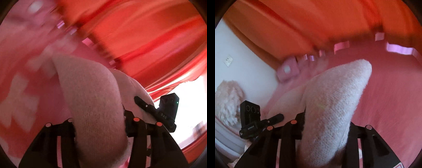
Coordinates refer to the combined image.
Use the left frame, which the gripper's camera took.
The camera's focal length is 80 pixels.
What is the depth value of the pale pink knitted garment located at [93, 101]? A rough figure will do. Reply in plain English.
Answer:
Somewhere near 8 centimeters.
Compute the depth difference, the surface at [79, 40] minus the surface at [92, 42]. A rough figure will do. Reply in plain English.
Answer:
Roughly -7 centimeters.
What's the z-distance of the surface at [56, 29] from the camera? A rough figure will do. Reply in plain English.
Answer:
Somewhere near 24 centimeters.
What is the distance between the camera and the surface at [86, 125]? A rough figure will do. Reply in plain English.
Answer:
The camera is 7 centimeters from the surface at [86, 125].
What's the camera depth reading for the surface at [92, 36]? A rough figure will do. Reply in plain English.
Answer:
That's 39 centimeters.
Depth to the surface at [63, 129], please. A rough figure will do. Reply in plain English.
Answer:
7 centimeters, roughly.
